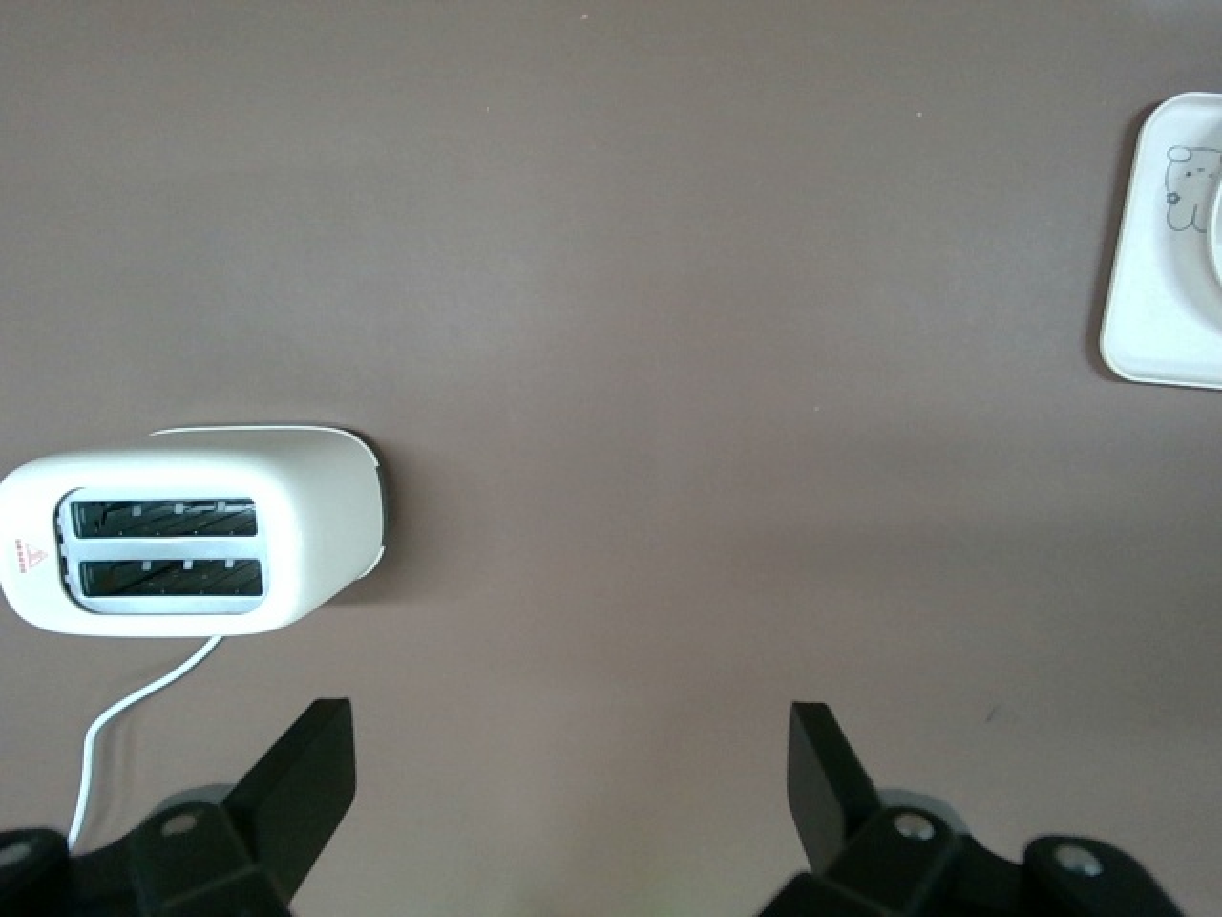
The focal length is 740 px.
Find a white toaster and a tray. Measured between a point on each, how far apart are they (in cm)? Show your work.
White toaster: at (191, 535), depth ~ 51.1 cm
Tray: at (1167, 268), depth ~ 58.8 cm
Offset in the image plane ~ 76.6 cm
Depth offset = 58.8 - 51.1 = 7.7 cm
Total distance = sqrt(offset in the image plane**2 + depth offset**2) = sqrt(76.6**2 + 7.7**2) = 77.0 cm
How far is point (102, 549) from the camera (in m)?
0.51
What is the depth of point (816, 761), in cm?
12.7
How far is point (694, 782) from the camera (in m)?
0.68
